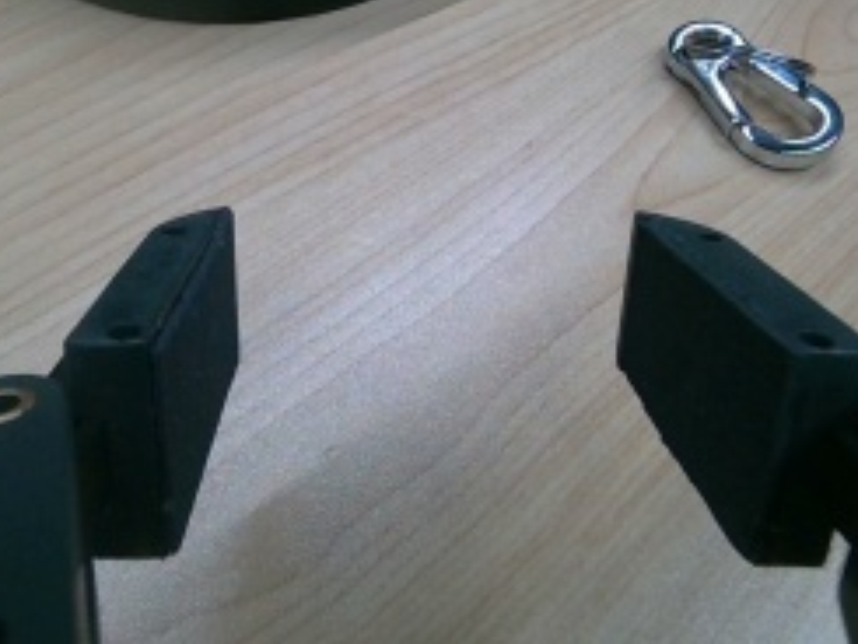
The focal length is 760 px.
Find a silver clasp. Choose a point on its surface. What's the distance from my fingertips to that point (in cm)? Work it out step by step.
Where the fingertips would meet: at (422, 275), depth ≈ 11.4 cm
Silver clasp: at (716, 61), depth ≈ 18.3 cm
Forward = object depth - fingertip depth = 18.3 - 11.4 = 6.9 cm
Right of the fingertips ≈ 7.7 cm
Down from the fingertips ≈ -4.7 cm
Total distance = √(forward² + right² + down²) = √(6.9² + 7.7² + (-4.7)²) = 11.4 cm
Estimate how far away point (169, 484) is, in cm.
7.2
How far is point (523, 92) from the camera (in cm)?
18.6
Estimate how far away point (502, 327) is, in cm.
14.3
